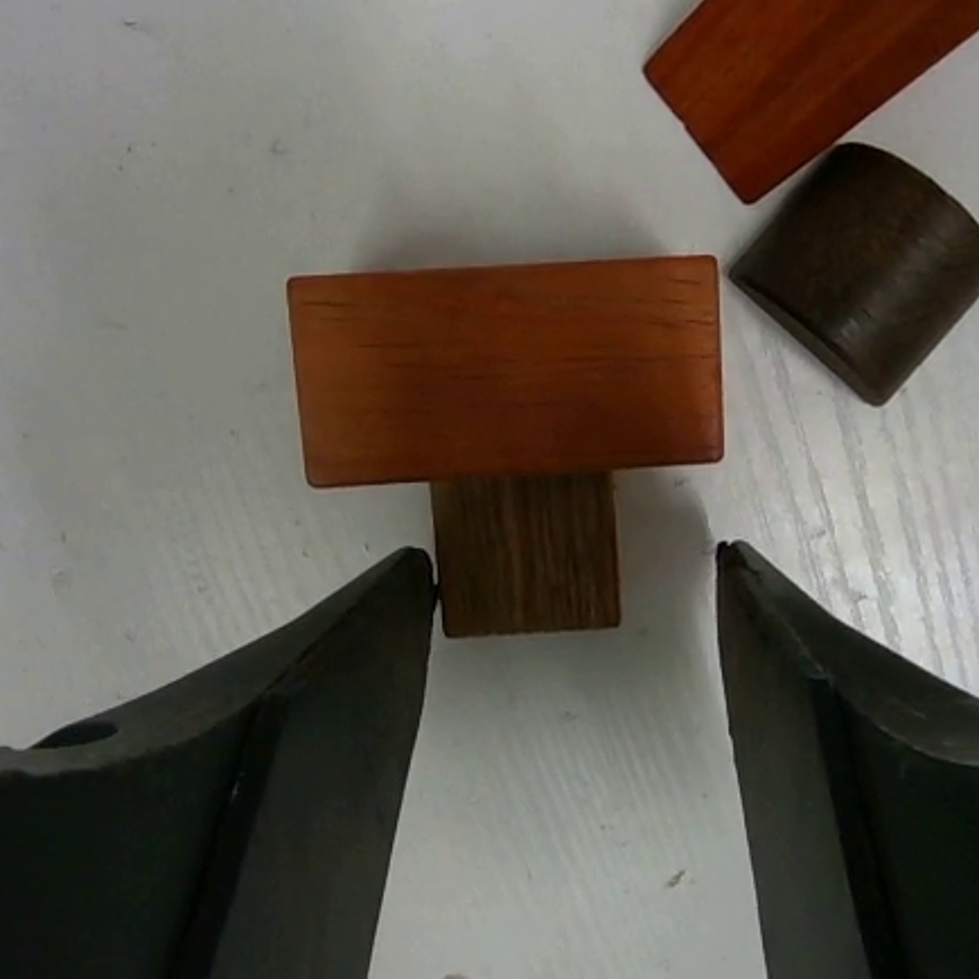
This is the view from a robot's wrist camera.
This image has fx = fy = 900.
If the picture were rotated 270 degrees clockwise, would the reddish wedge appear below or above the reddish-brown rectangular block near (504, 371)?
=> Above
If I add a logo on one half, which half keeps it off the reddish wedge, right or left?
=> Left
For an arm entering from the right edge of the camera's view, which of the dark half-round block near (871, 269) or the reddish-brown rectangular block near (504, 371) is first in line?
=> The dark half-round block
Which is safer from a crop that removes the bottom part of the photo, the reddish wedge or the small dark brown block near (526, 553)?
=> The reddish wedge
If fog creeps into the image from the top edge, which of the dark half-round block near (871, 269) or the small dark brown block near (526, 553) is swallowed first?
=> The dark half-round block
If I drag the dark half-round block near (871, 269) straight toward the small dark brown block near (526, 553), which way does it move in the image, right or left?
=> Left
